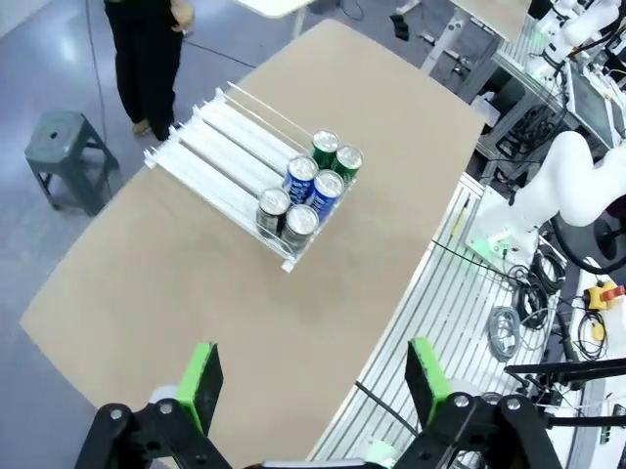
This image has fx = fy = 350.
**Question:** Tell me the distance from the camera to the grey stool.
**Answer:** ~1132 millimeters

**Question:** I'm curious how wide the dark can @ <275, 202> is.
**Answer:** ~47 millimeters

**Question:** What's the z-distance of the dark can @ <275, 202> from the camera?
**Answer:** ~575 millimeters

**Question:** What's the range from the camera to the blue beverage can @ <303, 166>?
**Answer:** ~590 millimeters

